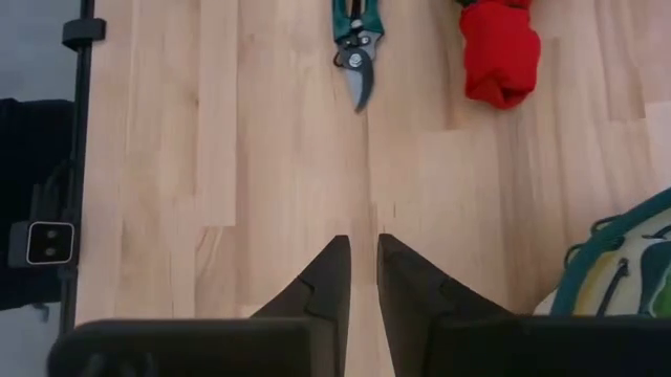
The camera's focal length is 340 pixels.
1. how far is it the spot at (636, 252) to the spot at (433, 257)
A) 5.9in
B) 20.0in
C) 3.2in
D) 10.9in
A) 5.9in
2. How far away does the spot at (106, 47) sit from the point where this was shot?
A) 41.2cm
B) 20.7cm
A) 41.2cm
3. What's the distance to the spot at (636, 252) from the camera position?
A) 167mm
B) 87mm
A) 167mm
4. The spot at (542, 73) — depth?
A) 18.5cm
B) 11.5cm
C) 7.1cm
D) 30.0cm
D) 30.0cm
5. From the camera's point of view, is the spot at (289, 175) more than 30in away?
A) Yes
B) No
B) No
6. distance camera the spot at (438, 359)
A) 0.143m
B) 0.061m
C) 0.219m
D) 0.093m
B) 0.061m
